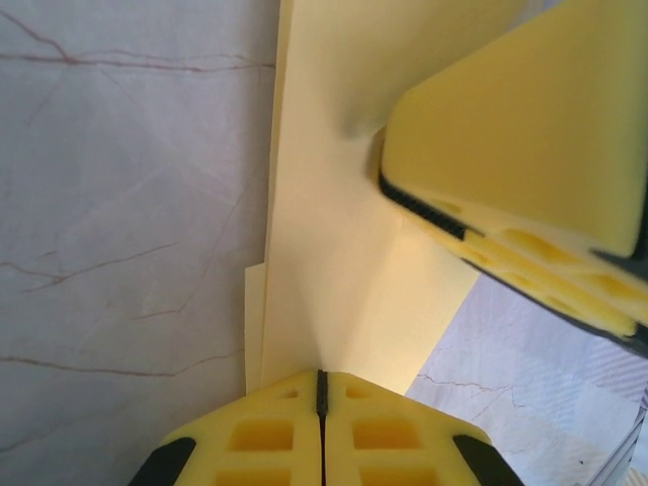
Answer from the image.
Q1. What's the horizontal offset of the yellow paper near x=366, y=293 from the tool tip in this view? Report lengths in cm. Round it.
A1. Right by 1 centimetre.

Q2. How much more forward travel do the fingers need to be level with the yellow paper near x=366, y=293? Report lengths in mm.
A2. 13 millimetres.

